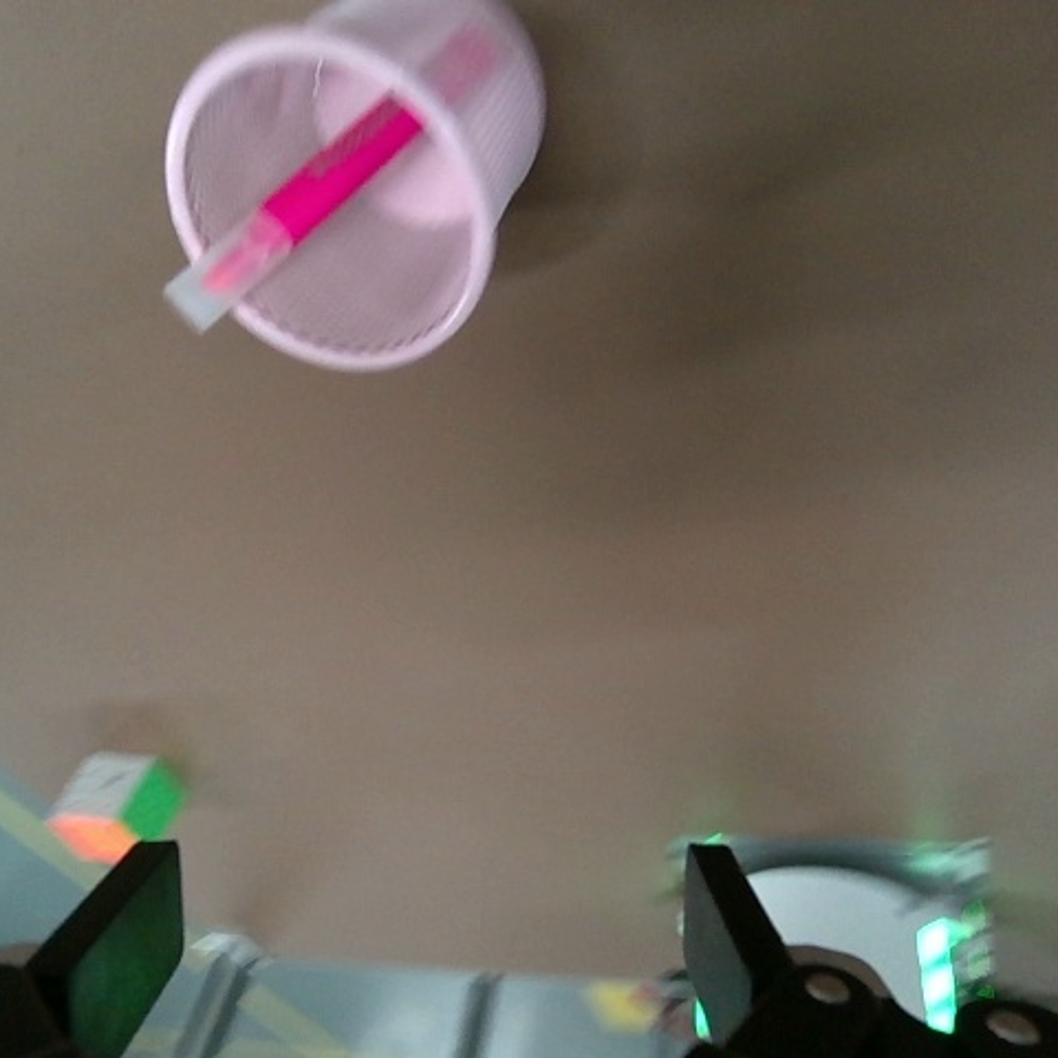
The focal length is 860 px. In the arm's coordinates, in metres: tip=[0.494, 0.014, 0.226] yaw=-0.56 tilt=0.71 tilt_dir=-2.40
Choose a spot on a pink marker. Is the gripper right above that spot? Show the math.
Pink marker: pixel (208, 287)
Spot straight below the gripper: (589, 294)
Offset right in the picture ≈ -0.095 m
Offset up in the picture ≈ 0.047 m
Picture right, in the arm's axes = (cos(yaw), sin(yaw)) = (cos(-0.56), sin(-0.56)) = (0.847, -0.531)
Picture up, in the arm's axes = (-sin(yaw), cos(yaw)) = (0.531, 0.847)
Move = offset right * picture right + offset up * picture up = -0.095 * (0.847, -0.531) + 0.047 * (0.531, 0.847) = (-0.056, 0.090) m
Goal = tip + move = (0.494, 0.014) + (-0.056, 0.090) = (0.438, 0.104) m
Distance to move = sqrt((-0.056)^2 + 0.090^2) = 0.106 m
Lined up (within 0.02 m)? 0.106 >= 0.02, so no
